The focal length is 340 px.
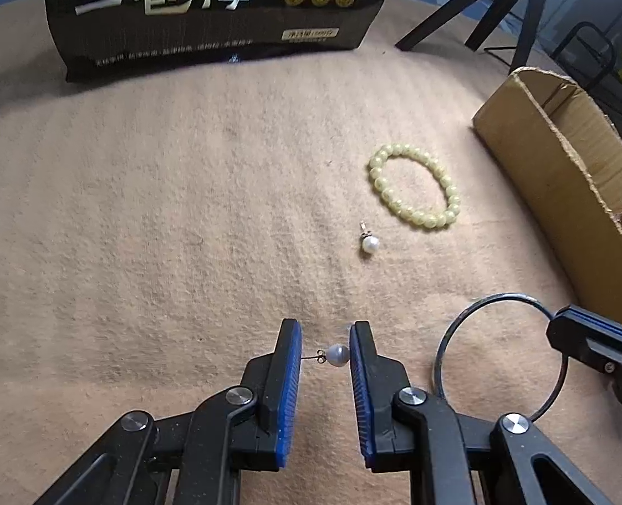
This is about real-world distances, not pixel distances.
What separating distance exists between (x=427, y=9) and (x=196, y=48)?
326 millimetres

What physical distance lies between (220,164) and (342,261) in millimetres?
83

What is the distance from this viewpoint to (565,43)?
1.214 meters

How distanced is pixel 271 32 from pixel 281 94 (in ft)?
0.164

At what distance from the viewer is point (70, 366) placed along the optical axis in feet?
0.380

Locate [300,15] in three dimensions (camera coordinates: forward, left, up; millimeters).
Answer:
(197, 9, 165)

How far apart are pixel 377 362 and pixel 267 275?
0.249 feet

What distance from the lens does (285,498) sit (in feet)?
0.384

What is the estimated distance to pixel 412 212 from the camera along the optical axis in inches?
7.33

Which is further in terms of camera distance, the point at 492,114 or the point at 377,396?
the point at 492,114

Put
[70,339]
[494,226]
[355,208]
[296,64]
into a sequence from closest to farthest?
[70,339] < [355,208] < [494,226] < [296,64]

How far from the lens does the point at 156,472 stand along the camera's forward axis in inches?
2.48

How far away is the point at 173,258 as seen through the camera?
0.149 metres

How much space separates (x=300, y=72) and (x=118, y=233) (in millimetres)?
166

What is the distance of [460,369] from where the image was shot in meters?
0.159

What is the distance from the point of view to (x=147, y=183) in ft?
0.525

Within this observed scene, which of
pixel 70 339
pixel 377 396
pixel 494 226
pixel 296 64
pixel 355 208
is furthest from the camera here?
pixel 296 64

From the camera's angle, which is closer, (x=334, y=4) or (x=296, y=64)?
(x=334, y=4)

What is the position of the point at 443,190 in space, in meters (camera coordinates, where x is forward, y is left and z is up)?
(0.207, -0.086, 0.040)

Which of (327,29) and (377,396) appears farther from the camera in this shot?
(327,29)

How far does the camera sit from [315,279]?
0.161 m

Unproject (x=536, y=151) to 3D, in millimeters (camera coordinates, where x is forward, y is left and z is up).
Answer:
(192, -156, 70)

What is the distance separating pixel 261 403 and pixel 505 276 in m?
0.176
